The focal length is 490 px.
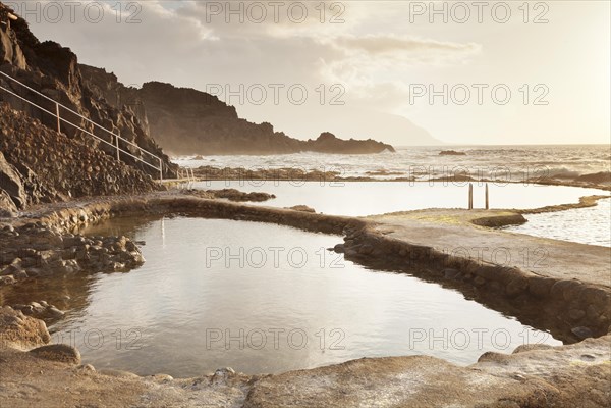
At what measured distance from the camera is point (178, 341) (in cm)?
696

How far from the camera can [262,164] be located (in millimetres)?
67438

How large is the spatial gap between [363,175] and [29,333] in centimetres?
4094

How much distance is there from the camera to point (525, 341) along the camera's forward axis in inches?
291

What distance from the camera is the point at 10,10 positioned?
25.8m

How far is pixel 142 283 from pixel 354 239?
20.6 feet

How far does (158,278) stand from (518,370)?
7.23m

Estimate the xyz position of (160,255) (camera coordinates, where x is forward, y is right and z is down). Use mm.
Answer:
(12445, -3663, 1298)

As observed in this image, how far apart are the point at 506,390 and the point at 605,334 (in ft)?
12.3

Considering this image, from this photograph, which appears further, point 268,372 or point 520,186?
point 520,186

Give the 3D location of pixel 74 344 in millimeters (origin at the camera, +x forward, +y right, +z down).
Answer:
(6883, -3220, 1955)

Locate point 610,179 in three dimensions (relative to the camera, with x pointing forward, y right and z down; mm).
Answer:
(39156, 24222, -1981)

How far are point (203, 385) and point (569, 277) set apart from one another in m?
7.02

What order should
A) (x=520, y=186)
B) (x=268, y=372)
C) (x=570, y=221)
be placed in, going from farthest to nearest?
(x=520, y=186), (x=570, y=221), (x=268, y=372)

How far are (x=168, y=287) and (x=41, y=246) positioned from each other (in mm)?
3909

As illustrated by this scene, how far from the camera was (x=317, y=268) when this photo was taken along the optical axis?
37.0ft

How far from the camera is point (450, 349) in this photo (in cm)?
691

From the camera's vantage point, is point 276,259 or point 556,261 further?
point 276,259

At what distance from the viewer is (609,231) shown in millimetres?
16234

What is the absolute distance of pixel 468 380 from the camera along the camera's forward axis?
4.85m

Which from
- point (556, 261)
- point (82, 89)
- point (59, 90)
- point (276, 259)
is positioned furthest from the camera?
point (82, 89)

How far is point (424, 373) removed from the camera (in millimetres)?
5047

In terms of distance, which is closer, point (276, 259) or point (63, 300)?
point (63, 300)
